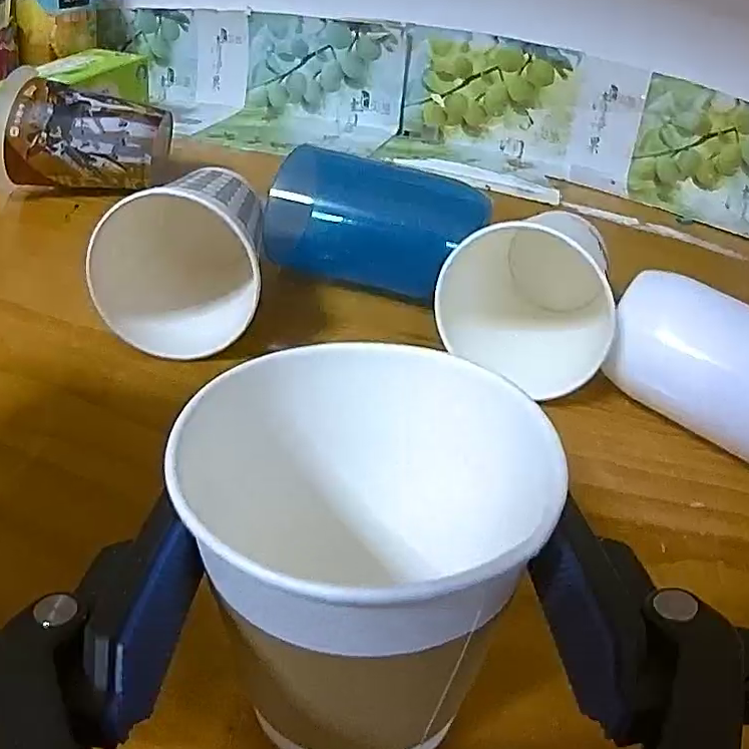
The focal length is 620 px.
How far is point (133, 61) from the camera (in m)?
0.466
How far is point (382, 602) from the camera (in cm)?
7.5
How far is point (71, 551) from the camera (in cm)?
16.6
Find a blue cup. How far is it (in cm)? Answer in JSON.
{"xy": [377, 225], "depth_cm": 27.5}
